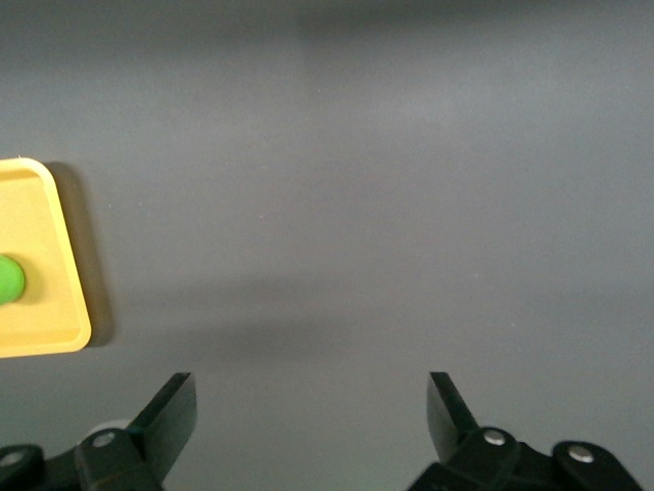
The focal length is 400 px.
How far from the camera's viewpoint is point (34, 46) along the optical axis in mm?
487

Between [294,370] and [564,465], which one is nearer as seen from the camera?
[564,465]

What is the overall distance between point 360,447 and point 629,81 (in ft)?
1.937

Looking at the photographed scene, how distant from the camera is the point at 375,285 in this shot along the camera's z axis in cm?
52.7

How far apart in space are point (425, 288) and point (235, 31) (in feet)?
1.310

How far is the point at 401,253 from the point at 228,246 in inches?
8.98

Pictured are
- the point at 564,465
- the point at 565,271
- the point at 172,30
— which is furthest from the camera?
the point at 565,271

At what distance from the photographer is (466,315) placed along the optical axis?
0.530 metres

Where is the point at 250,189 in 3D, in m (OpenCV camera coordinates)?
(-0.101, -0.074, 0.509)

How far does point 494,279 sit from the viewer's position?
51.8cm

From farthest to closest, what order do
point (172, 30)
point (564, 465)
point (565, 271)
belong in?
point (565, 271) → point (172, 30) → point (564, 465)

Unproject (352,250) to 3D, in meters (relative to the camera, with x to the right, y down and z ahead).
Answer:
(0.029, 0.004, 0.519)

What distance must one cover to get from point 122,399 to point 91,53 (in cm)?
47.7

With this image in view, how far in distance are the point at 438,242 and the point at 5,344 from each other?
622mm

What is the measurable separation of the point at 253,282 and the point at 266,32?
31.3cm

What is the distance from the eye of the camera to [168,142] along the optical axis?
0.502m

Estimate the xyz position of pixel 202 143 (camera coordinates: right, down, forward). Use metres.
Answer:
(-0.161, -0.131, 0.500)

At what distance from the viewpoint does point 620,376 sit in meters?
0.536

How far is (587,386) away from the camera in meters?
0.542

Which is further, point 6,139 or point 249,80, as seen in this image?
point 6,139

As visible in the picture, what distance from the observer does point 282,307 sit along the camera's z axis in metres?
0.540

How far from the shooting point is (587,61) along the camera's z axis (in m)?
0.458

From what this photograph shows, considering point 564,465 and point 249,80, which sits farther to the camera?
point 249,80
